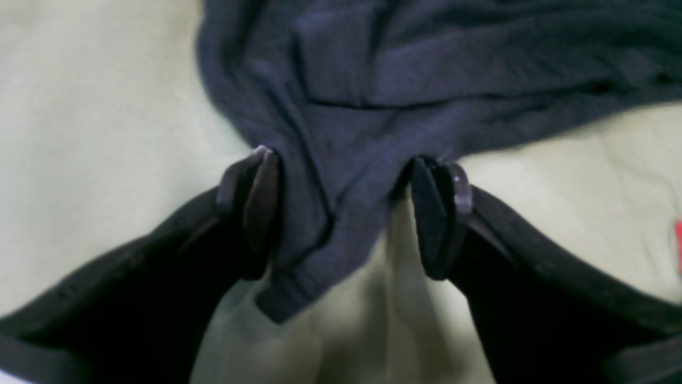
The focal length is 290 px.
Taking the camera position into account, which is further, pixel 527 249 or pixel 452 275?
pixel 452 275

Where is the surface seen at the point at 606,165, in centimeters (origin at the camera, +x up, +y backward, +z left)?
(1.6, -15.0, -13.6)

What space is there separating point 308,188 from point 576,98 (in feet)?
0.455

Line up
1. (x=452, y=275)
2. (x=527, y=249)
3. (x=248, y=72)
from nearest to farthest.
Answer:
(x=527, y=249)
(x=452, y=275)
(x=248, y=72)

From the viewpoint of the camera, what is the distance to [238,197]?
0.254 feet

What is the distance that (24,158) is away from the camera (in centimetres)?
9.9

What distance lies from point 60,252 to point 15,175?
3.0 cm

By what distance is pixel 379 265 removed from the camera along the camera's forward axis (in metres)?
0.120

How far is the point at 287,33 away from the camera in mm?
121

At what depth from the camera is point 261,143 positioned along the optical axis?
11.3 cm

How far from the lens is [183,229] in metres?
0.069

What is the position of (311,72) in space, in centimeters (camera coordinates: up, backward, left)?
(5.0, -11.9, 1.5)

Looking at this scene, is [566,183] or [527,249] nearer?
[527,249]

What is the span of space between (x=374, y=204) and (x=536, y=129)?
0.293ft

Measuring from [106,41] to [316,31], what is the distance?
0.272 ft

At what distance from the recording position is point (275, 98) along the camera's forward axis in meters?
0.117

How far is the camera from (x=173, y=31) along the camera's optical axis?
0.121m

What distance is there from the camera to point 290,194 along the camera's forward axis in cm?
11.3

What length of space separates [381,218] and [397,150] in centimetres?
2.9

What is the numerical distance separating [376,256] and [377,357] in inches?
1.67

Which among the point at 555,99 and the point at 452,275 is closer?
the point at 452,275

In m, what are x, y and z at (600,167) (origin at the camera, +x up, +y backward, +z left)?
(0.014, -0.148, -0.131)

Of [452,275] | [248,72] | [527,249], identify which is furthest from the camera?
[248,72]
